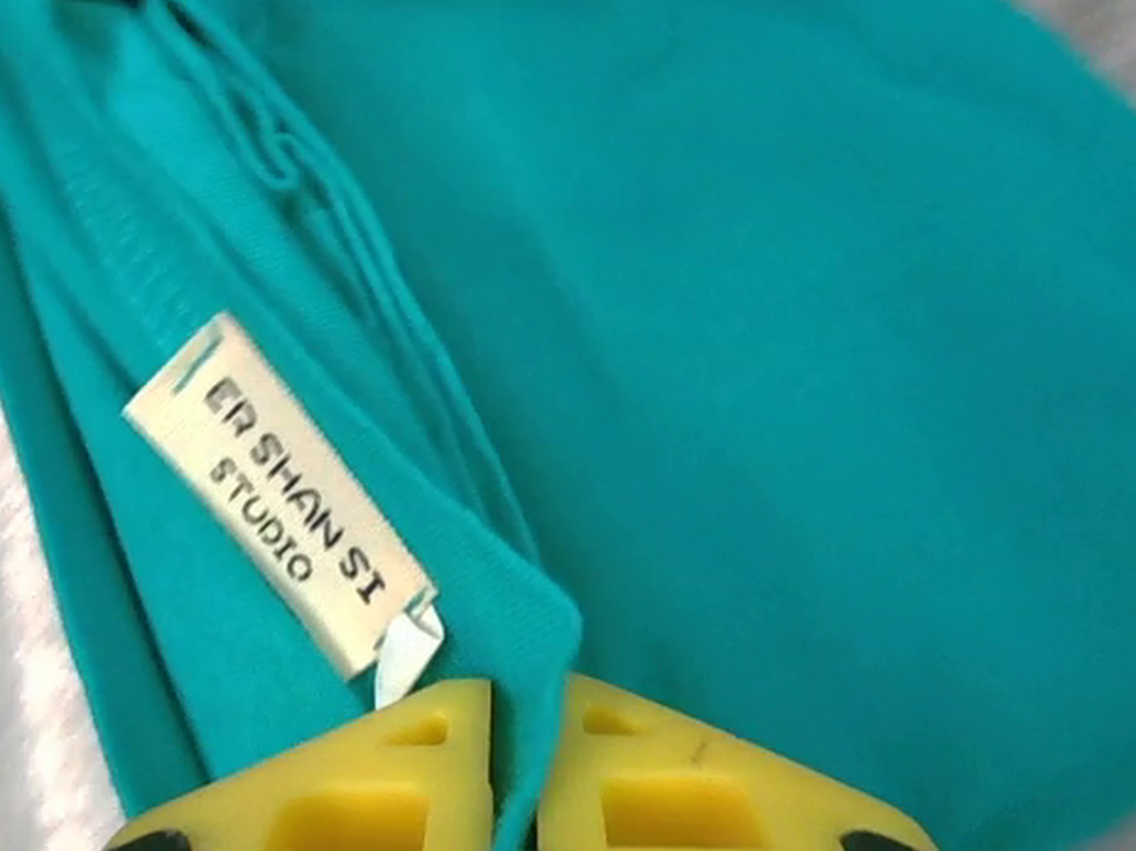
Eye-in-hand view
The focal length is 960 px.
Prompt: Camera distance of the label at (219,415)? Give it in centimetres. A rough figure will do.
Response: 10

Prompt: How long is the label at (219,415) please? Give it in centimetres. A rough figure will do.
Response: 4

